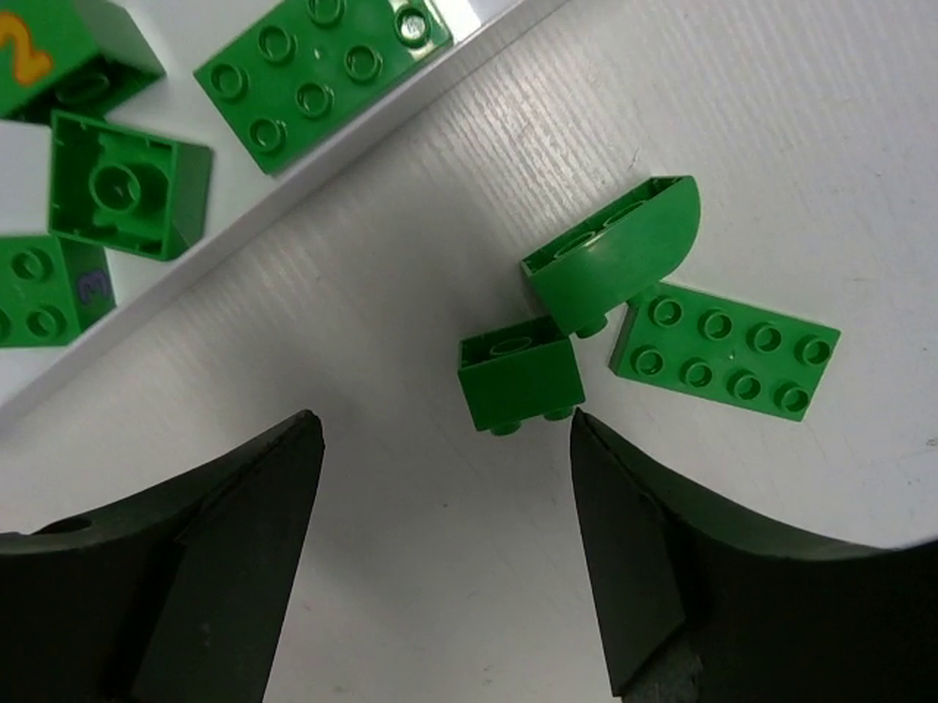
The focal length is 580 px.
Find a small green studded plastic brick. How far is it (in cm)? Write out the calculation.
Position in the image: (692, 343)
Endpoints: (625, 325), (821, 376)
Span in pixels = √((821 - 625)² + (376 - 325)²) = 203 px
Actual span ≈ 6.4 cm
Distance from the camera = focal length · actual span / span in pixels = 580 · 6.4 / 203 = 18.3 cm
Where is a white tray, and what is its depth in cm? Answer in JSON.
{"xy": [183, 30], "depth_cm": 15.6}
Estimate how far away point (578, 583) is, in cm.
21.2
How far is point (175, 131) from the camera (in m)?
0.163
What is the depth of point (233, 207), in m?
0.170
